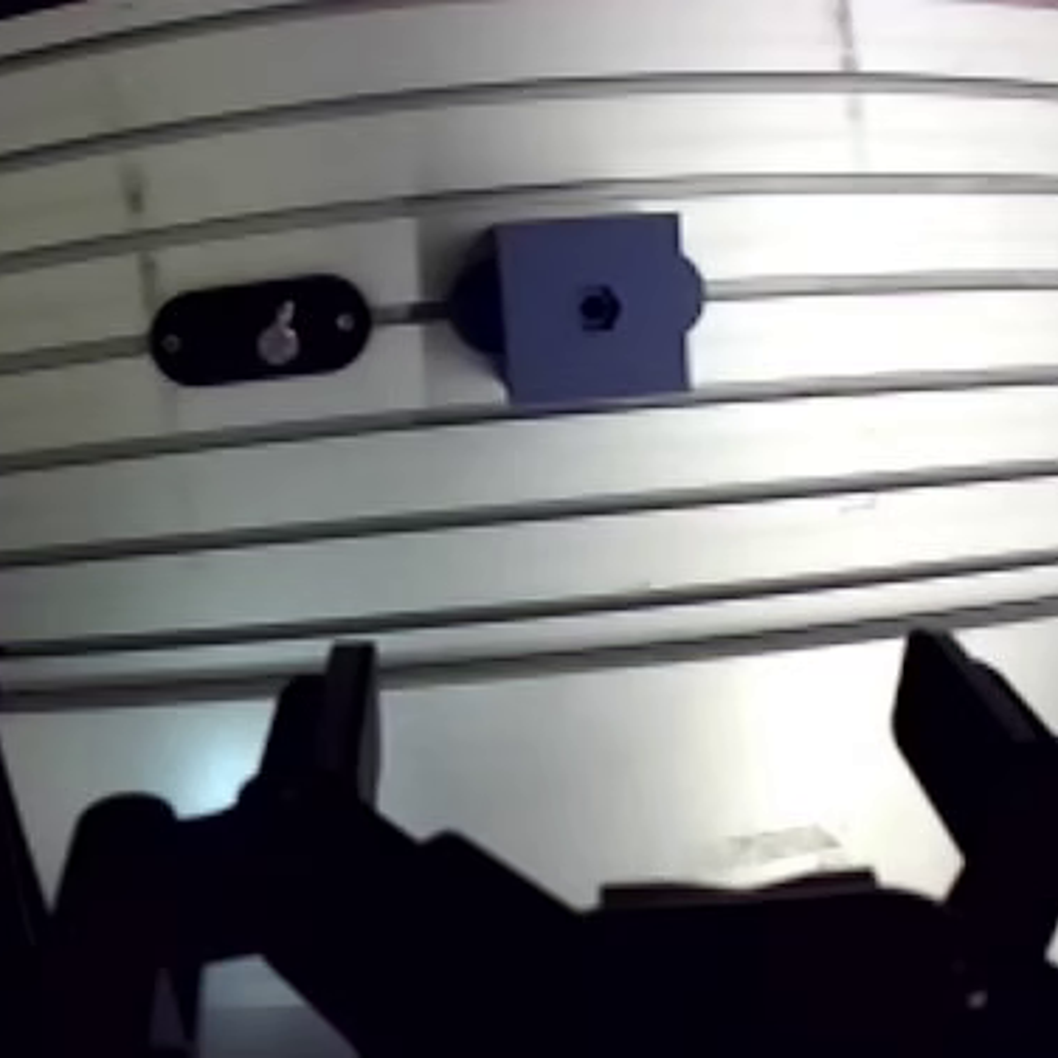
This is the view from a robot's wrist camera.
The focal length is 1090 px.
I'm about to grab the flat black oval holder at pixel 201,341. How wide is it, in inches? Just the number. 1.8
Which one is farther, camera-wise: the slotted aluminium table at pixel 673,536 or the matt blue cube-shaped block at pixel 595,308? slotted aluminium table
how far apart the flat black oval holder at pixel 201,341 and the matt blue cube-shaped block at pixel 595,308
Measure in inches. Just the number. 7.2
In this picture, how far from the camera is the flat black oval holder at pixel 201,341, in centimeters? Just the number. 48.5
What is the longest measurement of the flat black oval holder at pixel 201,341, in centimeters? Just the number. 10.7
